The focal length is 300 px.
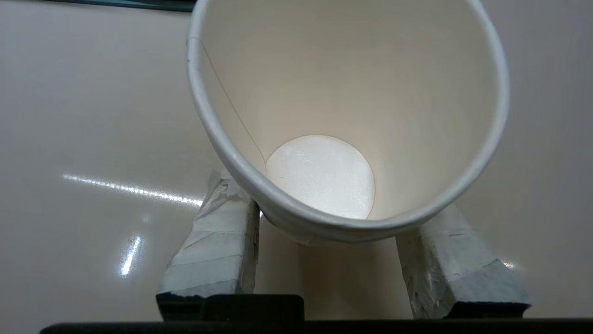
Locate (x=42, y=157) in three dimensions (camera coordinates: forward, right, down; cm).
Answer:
(17.0, -14.7, -0.6)

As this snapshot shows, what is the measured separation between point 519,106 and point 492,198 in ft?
0.226

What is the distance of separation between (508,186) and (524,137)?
0.036 meters

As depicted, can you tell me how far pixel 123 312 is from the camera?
0.138m

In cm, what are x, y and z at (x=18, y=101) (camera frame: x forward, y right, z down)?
(18.6, -17.5, -4.1)

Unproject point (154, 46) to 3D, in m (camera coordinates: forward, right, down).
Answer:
(0.205, -0.099, -0.084)

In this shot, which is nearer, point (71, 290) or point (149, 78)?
point (71, 290)

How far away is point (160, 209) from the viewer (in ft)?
0.520

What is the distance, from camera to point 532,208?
0.526ft

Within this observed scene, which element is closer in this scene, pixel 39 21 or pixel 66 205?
pixel 66 205

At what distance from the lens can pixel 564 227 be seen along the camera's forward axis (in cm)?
15.6

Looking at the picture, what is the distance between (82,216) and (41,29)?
151 mm

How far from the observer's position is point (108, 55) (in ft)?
0.660

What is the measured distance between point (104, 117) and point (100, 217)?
0.064 m

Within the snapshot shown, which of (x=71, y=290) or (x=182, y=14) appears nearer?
(x=71, y=290)

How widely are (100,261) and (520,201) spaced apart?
22.1cm

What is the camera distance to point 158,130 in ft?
0.584

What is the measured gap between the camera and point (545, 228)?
156 mm

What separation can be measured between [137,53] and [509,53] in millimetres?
255

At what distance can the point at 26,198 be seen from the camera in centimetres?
16.0

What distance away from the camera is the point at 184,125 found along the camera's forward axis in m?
0.180
